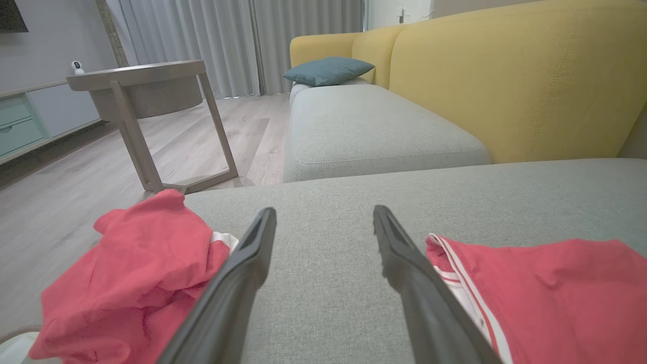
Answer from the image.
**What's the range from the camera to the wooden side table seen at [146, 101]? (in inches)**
31.6 inches.

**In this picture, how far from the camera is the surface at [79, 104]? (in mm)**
1940 millimeters.

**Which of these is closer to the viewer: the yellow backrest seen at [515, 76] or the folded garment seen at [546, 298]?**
The folded garment.

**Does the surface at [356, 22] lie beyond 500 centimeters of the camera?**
No.

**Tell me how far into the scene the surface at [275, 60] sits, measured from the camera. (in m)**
3.363 meters.

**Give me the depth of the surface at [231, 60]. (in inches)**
129.9 inches.

